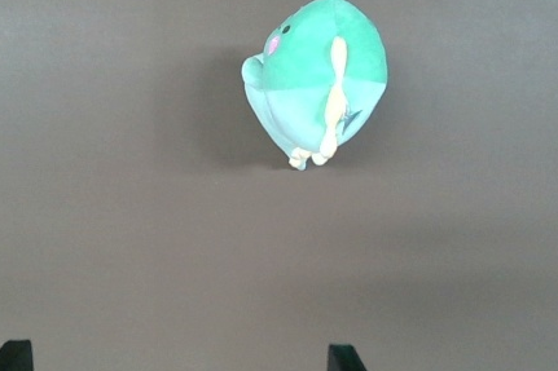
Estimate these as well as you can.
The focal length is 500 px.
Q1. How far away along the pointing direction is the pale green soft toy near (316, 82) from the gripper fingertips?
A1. 9.6 inches

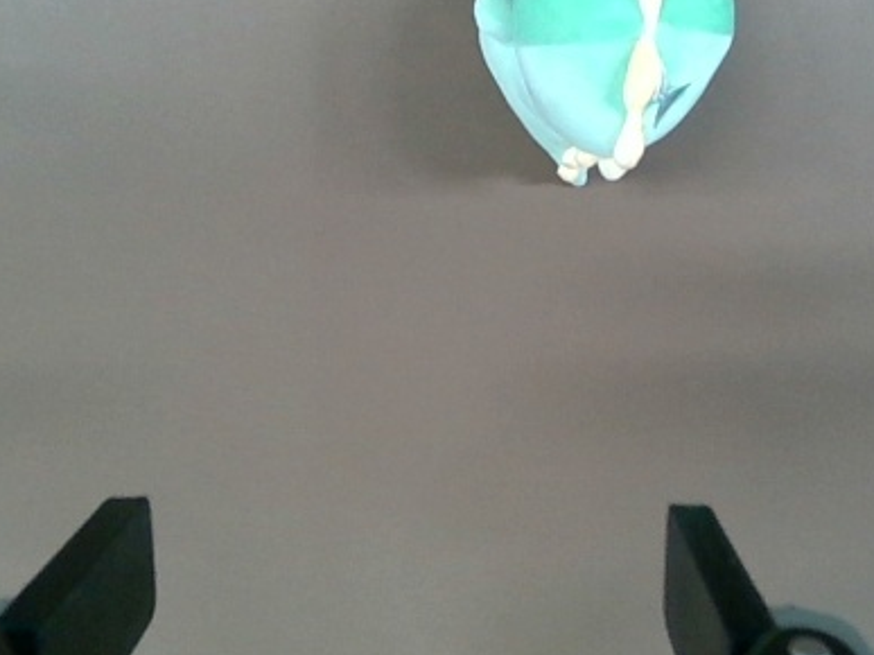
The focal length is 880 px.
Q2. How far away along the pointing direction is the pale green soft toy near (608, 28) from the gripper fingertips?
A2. 9.1 inches

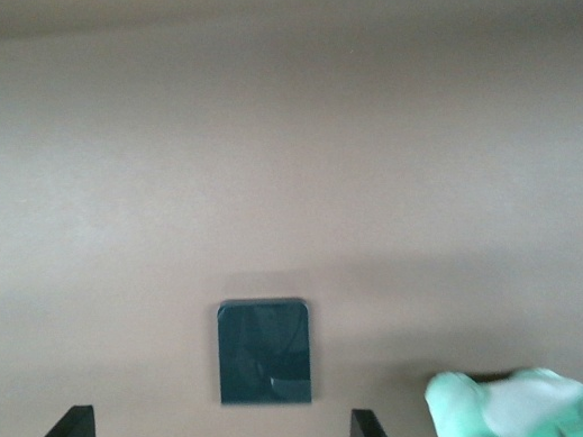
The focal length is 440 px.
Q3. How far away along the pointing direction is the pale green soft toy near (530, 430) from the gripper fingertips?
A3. 2.6 inches

